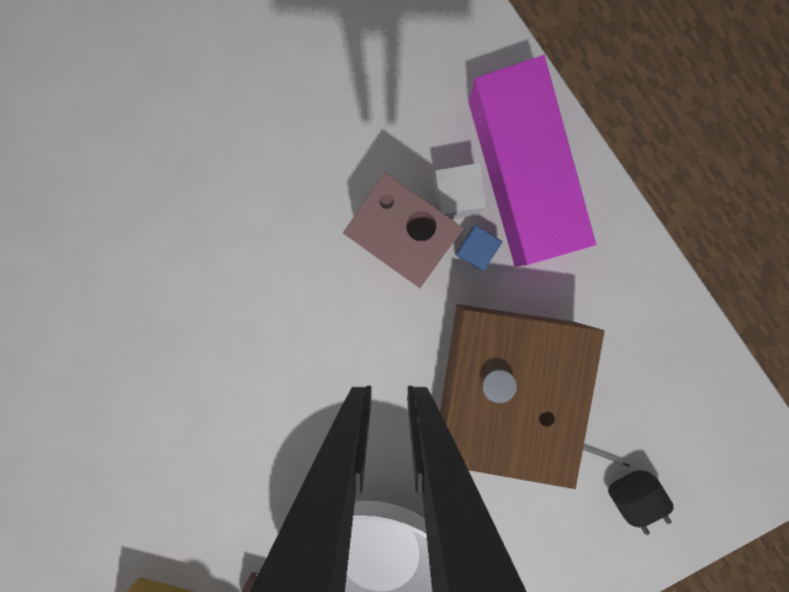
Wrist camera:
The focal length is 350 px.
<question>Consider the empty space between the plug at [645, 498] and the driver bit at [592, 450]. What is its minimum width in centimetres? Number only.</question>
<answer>0.5</answer>
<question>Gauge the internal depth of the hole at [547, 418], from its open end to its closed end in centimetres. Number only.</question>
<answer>0.8</answer>
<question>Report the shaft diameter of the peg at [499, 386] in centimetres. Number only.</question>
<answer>2.3</answer>
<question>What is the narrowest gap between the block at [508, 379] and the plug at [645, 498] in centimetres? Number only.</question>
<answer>5.1</answer>
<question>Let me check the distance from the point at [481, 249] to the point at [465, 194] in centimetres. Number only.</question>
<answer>4.4</answer>
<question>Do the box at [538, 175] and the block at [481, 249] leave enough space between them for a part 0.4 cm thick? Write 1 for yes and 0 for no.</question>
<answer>1</answer>
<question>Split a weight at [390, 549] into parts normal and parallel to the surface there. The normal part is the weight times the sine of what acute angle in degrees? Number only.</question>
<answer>90</answer>
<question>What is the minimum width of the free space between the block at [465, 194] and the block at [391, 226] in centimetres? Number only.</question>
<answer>0.4</answer>
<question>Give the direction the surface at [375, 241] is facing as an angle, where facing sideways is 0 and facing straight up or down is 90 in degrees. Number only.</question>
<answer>90</answer>
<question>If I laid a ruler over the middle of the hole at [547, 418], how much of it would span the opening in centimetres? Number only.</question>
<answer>1.1</answer>
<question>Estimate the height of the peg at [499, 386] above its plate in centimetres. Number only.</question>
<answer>0.9</answer>
